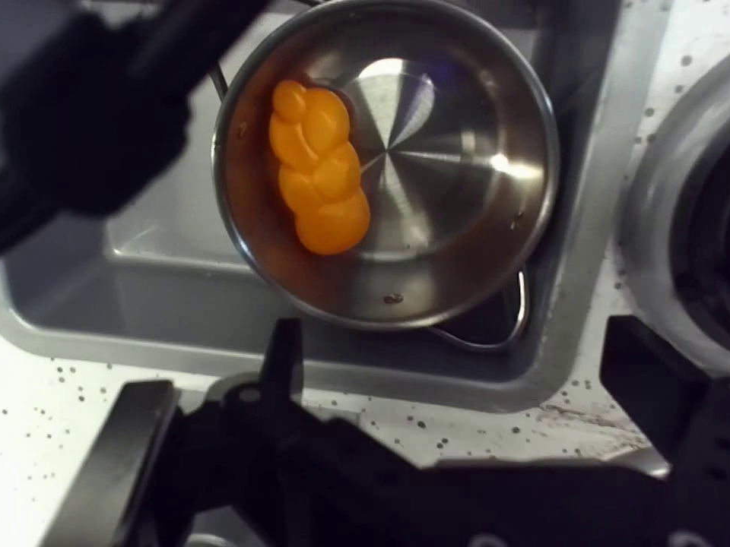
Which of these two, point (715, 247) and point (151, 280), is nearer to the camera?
point (715, 247)

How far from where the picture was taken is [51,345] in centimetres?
23.1

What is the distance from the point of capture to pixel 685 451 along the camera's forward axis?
0.296ft

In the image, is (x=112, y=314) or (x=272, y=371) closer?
(x=272, y=371)

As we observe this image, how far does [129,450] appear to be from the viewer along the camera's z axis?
0.312ft

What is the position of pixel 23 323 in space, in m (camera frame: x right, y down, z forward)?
(-0.139, 0.020, 0.226)

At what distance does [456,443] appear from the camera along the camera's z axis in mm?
252

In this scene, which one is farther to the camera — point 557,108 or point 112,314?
point 112,314

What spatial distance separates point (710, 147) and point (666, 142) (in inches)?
0.52

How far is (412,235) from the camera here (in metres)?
0.21

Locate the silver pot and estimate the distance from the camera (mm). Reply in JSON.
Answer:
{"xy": [430, 204], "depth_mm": 211}

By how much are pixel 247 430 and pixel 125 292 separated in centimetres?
16.4

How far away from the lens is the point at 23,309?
0.753ft

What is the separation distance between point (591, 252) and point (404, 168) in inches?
2.93

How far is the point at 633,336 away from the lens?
14.5 cm

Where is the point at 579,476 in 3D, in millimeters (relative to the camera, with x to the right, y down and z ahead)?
(36, 34, 93)

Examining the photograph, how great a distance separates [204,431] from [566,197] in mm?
149

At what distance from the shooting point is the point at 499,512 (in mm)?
78
